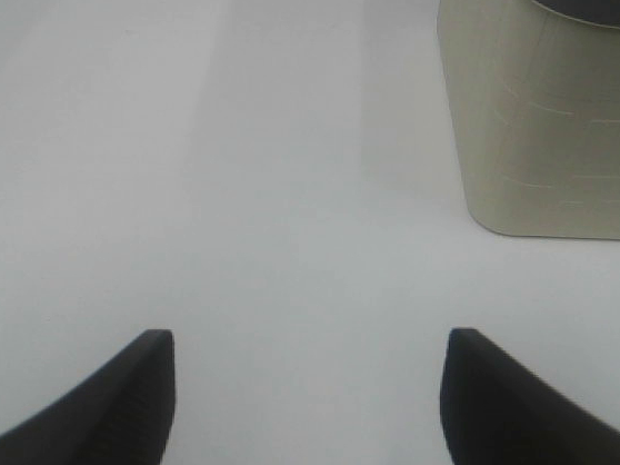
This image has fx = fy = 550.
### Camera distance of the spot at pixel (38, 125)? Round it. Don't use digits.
Fifty centimetres.

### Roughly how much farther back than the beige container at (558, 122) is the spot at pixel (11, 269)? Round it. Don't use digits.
Seven centimetres.

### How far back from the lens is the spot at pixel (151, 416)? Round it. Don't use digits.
Ten centimetres.

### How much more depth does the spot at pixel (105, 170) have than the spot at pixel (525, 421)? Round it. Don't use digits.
Thirty-nine centimetres.

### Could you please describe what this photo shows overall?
The photo shows a plain, pale grey surface that is mostly empty. A beige or olive-toned object with smooth sides and a dark area at its top is partly visible in the upper right corner. Two dark gripper fingers reach in from the bottom edge.

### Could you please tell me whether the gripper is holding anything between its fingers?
No, there is nothing between the gripper's fingers.

